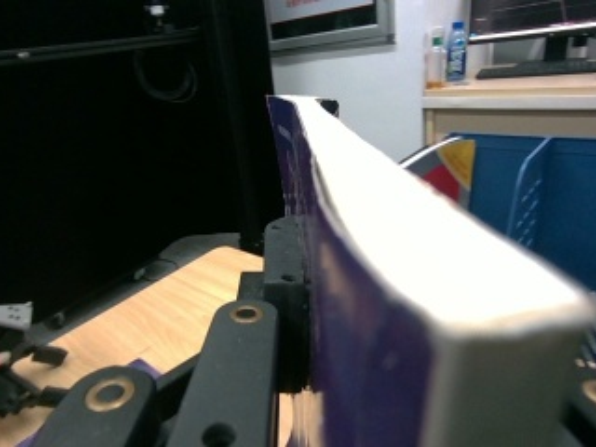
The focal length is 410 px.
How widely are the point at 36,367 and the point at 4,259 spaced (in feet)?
3.253

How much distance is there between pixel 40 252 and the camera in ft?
4.647

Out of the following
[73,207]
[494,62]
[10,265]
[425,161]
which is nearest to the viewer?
[425,161]

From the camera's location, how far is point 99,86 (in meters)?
1.411

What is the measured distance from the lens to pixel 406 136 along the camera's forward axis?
158.1cm

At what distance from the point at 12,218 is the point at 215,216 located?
2.907 feet

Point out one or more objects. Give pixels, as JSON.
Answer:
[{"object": "book", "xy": [408, 270]}]

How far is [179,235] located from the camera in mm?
1923

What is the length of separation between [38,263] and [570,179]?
1604mm

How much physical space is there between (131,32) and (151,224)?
77.7 centimetres

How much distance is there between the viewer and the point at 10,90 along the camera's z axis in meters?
1.197

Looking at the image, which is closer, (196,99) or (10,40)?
(10,40)

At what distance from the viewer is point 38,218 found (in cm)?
137.7

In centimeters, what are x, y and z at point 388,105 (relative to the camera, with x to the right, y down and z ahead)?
(34.7, -45.6, 157.3)

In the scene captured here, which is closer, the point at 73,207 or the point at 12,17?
the point at 12,17

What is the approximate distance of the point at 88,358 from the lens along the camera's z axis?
22.21 inches

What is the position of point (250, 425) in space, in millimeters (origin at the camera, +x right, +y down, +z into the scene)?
(-7, 28, 55)

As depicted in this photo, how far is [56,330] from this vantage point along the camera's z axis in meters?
1.602
